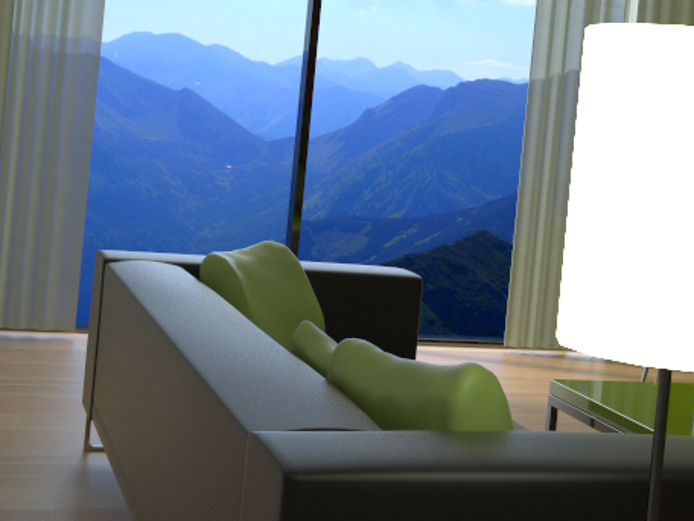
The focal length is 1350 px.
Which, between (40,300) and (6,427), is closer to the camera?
(6,427)

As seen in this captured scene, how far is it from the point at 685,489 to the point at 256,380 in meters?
0.79

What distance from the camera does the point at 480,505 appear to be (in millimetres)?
1916

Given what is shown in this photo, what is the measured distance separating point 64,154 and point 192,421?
381 cm

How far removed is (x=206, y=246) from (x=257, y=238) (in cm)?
49

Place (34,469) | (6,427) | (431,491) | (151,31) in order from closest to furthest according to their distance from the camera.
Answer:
(431,491), (34,469), (6,427), (151,31)

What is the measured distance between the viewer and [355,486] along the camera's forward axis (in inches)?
73.5

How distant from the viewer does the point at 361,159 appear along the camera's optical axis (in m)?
12.9

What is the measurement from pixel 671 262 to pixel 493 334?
1146cm

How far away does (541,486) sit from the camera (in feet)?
6.36

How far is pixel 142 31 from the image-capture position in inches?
487

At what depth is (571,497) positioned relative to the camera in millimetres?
1955

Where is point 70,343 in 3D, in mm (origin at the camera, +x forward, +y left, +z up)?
(6089, 1212, -358)

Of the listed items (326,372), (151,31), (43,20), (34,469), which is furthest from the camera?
(151,31)

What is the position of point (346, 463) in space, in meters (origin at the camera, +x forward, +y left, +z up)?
(1.89, 0.00, -0.28)

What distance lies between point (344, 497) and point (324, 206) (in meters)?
11.1

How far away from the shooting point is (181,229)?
1272 cm

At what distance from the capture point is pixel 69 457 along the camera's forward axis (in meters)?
4.21

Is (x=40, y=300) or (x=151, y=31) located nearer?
(x=40, y=300)

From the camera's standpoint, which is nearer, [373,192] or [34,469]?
[34,469]

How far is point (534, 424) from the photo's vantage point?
206 inches

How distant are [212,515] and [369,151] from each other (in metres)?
10.7

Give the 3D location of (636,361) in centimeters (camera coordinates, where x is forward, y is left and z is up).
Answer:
(157, -34, -12)
